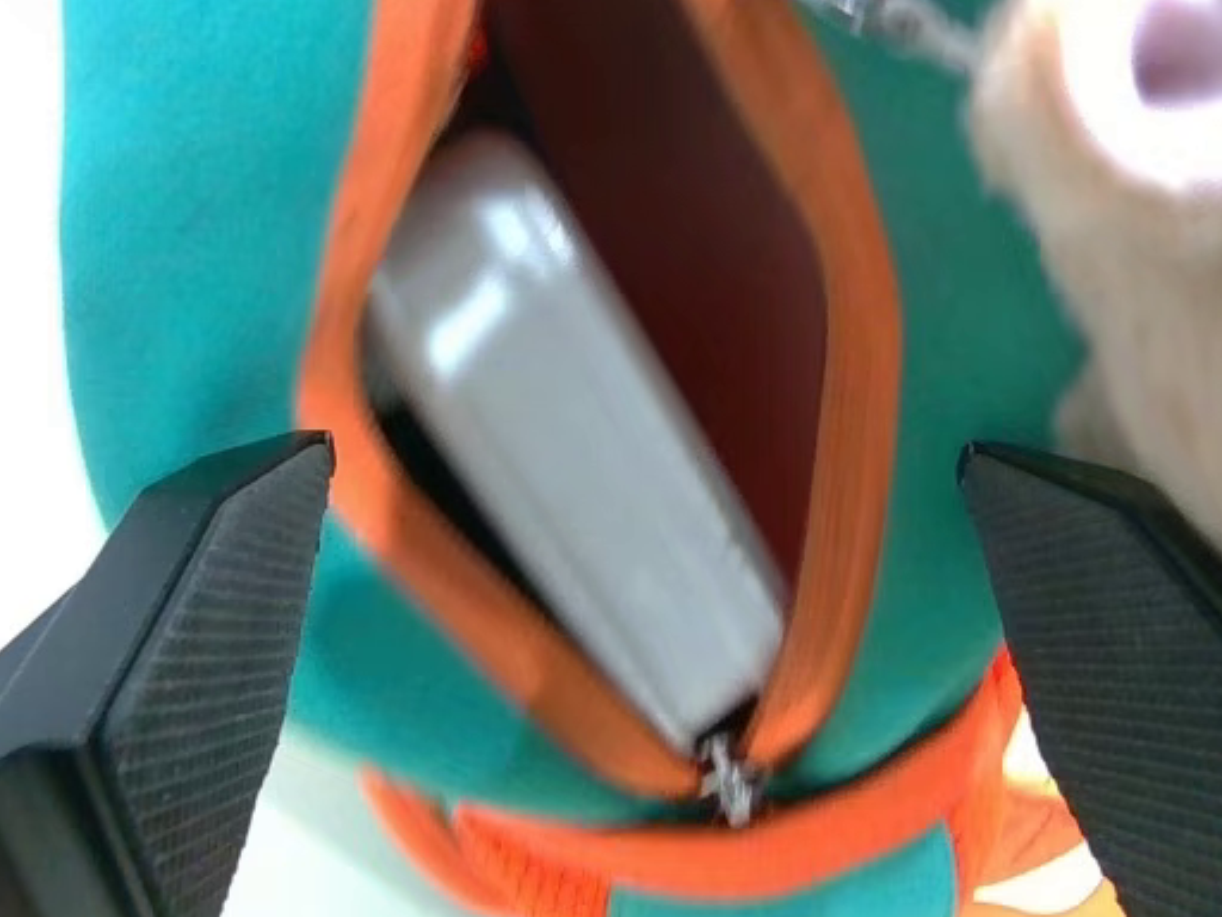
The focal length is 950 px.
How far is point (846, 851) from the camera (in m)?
0.115
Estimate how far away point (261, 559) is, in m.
0.080
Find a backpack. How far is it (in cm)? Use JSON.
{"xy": [287, 3], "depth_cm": 7.9}
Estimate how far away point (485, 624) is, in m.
0.106
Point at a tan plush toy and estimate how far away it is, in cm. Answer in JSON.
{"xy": [1158, 108], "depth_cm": 6.3}
